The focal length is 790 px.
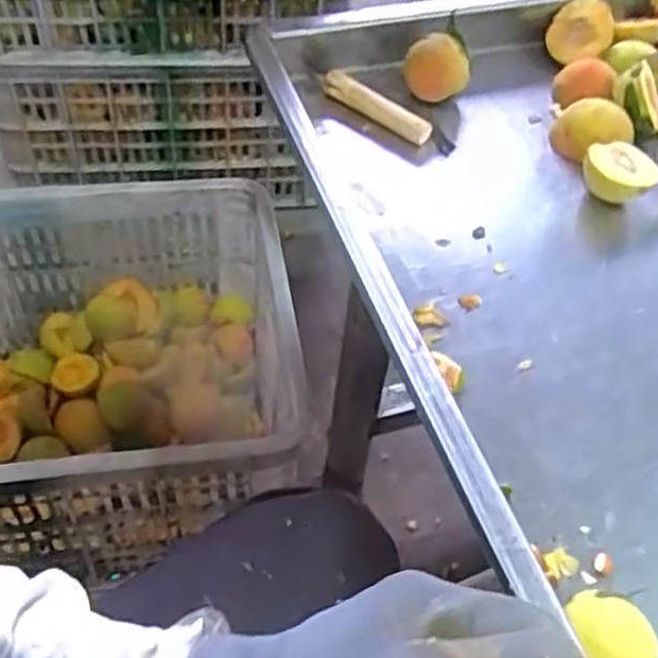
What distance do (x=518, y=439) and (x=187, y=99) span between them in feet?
2.377

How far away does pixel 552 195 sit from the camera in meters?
0.704

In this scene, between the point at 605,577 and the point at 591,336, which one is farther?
the point at 591,336

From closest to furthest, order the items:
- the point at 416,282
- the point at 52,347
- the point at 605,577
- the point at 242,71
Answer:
the point at 605,577, the point at 416,282, the point at 52,347, the point at 242,71

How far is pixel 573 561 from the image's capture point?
493 mm

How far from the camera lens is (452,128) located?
0.758 metres

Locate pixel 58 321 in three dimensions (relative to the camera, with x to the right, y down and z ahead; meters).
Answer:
(-0.329, -0.010, 0.951)

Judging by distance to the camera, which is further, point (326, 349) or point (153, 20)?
point (326, 349)

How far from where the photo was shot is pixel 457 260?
25.56 inches

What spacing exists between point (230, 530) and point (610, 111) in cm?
50.3

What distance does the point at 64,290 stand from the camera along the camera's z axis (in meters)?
0.943

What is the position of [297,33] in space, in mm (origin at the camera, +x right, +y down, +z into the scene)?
(-30, -276, 749)

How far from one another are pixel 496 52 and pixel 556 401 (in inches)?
16.71

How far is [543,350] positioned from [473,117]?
0.275 metres

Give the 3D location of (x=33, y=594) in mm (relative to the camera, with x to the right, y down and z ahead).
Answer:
(-112, 101, 292)

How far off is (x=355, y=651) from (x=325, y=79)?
619 mm

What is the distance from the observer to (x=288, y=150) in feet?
3.802

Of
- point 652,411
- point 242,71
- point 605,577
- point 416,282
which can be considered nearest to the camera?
point 605,577

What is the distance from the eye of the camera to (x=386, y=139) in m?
0.746

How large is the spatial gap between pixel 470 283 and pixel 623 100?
0.867 ft

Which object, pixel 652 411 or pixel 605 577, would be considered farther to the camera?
pixel 652 411

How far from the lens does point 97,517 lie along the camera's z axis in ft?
2.377

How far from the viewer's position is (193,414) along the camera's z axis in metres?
0.923
